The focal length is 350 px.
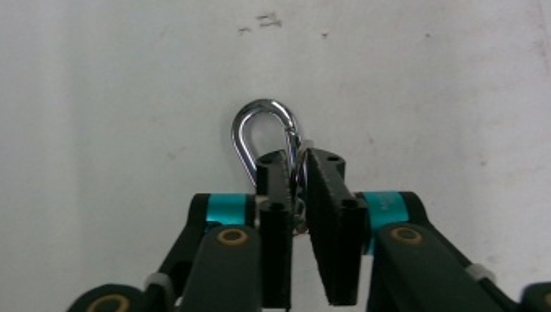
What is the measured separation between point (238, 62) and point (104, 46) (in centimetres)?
4.9

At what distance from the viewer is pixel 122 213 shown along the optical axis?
0.409 feet

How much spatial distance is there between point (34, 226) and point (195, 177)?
6.2cm

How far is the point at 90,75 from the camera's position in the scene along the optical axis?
0.127m

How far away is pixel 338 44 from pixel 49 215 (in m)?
0.123

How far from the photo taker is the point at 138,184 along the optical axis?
12.6cm

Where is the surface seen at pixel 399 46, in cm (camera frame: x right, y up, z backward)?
(4.5, 4.0, -13.2)

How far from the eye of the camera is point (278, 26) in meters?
0.131

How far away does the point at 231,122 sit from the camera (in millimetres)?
128

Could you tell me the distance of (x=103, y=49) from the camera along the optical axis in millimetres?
128

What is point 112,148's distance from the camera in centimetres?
12.6

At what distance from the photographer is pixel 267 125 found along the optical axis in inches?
5.05

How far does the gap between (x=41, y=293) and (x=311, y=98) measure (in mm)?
121

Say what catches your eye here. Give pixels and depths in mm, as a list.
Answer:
- shiny silver carabiner (264, 125): 128 mm
- white foam board (78, 95): 127 mm

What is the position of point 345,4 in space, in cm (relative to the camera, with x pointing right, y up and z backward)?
(2.6, 5.6, -13.2)
